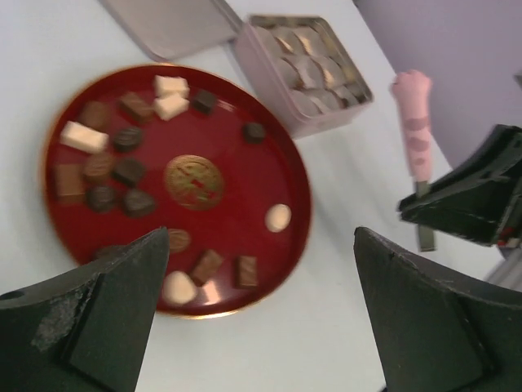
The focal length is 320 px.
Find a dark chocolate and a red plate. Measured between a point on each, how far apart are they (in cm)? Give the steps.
Dark chocolate: at (129, 171), depth: about 32.7 cm
Red plate: at (263, 175), depth: about 42.6 cm
Gap across the image: about 13.9 cm
Depth gap = 42.6 - 32.7 = 9.9 cm
Total distance = sqrt(gap across the image^2 + depth gap^2) = sqrt(13.9^2 + 9.9^2) = 17.1 cm
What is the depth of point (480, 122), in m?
0.68
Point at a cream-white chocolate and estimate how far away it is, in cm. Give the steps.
Location: (77, 136)
Edge pixels: (80, 149), (87, 127)
Size in the image = sqrt((87 - 80)^2 + (149 - 127)^2) = 23 px
Real size: about 2.3 cm
Depth = focal length * real size / size in the image = 320 * 2.3 / 23 = 32.0 cm
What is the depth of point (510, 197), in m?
0.27
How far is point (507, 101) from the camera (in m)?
0.64
